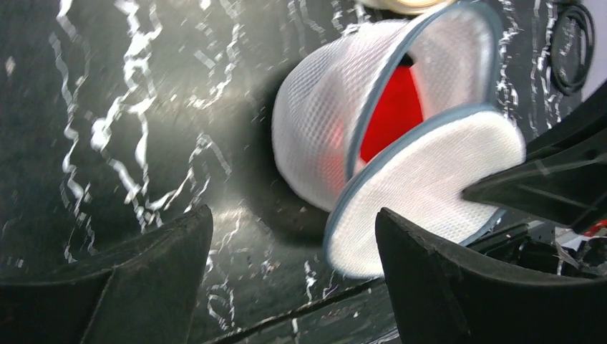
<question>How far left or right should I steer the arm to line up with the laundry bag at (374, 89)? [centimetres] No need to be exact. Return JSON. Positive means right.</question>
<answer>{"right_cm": 4}</answer>
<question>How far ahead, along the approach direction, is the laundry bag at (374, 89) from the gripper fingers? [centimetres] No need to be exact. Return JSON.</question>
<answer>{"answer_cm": 6}</answer>
